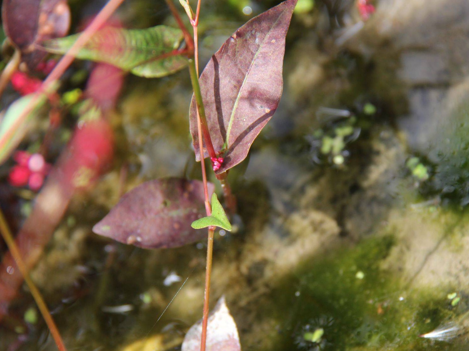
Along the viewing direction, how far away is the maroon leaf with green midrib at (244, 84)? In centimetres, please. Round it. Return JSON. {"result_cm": 14}
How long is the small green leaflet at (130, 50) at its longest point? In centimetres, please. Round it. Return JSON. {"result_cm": 4}
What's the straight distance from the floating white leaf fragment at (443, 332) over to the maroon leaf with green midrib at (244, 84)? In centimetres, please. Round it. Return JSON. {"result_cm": 9}
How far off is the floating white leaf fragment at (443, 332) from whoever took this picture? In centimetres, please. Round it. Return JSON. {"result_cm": 16}
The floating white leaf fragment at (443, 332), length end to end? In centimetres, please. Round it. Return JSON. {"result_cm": 1}
